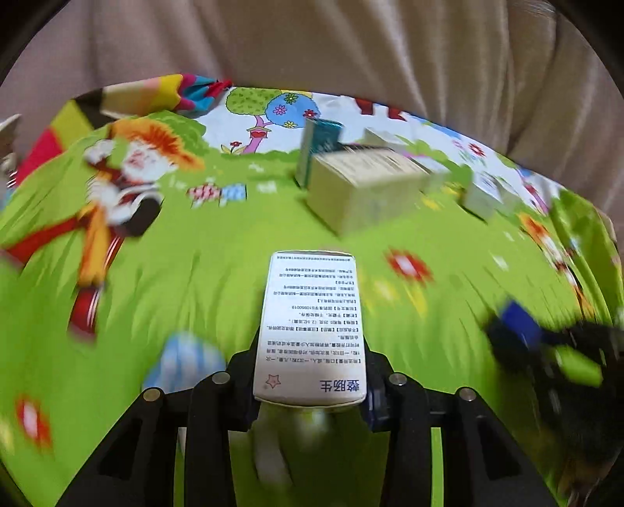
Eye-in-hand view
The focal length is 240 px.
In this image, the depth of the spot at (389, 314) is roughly 146 mm.
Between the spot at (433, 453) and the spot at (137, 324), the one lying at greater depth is the spot at (137, 324).
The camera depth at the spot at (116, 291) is 129 mm.
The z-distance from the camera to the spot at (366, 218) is 188 mm.
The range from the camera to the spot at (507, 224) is 256 mm.
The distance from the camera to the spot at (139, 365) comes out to 105 mm.
